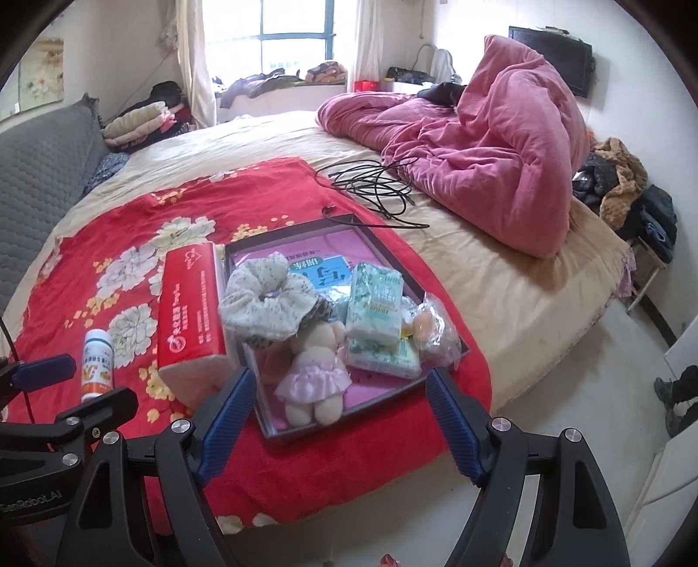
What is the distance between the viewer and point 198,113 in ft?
5.65

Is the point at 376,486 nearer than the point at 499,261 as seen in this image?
Yes

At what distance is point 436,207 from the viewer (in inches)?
22.01

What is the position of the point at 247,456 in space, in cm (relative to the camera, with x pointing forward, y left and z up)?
(21.2, 9.2, -15.0)

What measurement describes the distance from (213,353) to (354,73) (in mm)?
3246

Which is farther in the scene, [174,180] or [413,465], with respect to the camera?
[174,180]

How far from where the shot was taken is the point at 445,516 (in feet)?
1.64

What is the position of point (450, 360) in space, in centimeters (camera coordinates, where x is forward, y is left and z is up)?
(24.6, -10.5, -6.0)

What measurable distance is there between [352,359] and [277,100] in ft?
10.02

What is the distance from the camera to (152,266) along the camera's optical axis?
1.334 ft

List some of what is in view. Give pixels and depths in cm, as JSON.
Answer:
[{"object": "rumpled pink quilt", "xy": [493, 165], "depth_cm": 40.6}]

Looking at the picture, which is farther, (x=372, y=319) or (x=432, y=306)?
(x=432, y=306)

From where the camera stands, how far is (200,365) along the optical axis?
0.677ft

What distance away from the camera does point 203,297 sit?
0.25 m

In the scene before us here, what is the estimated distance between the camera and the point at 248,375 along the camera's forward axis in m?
0.11

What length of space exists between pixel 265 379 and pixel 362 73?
130.29 inches

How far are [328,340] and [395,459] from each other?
0.14 meters

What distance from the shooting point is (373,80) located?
236.7 centimetres
